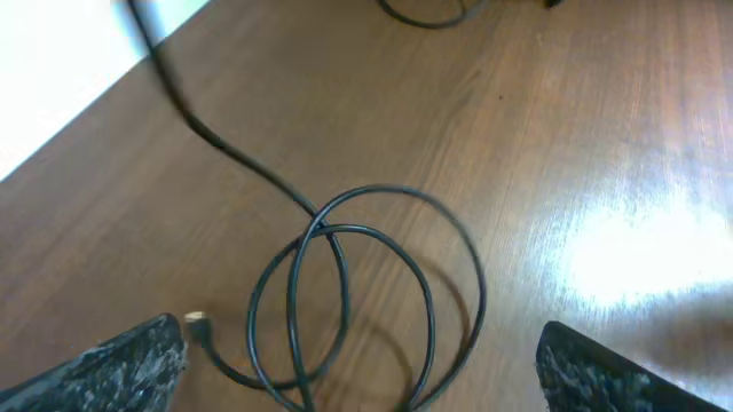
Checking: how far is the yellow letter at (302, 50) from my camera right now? I can't see the yellow letter here.
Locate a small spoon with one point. I don't see the small spoon anywhere in the frame.
